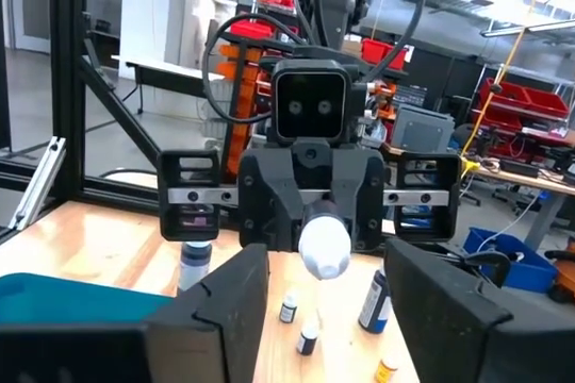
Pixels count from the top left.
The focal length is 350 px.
> If the photo were flipped upside down, which of the white cap @ (x=325, y=245) or the small dark food coloring bottle @ (x=310, y=329) would end up nearer the bottom edge?
a. the white cap
b. the small dark food coloring bottle
a.
> Rejecting the object shown higher in the frame, which of the white cap @ (x=325, y=245) or the tiny bottle @ (x=376, y=307) would be chosen?
a. the tiny bottle
b. the white cap
a.
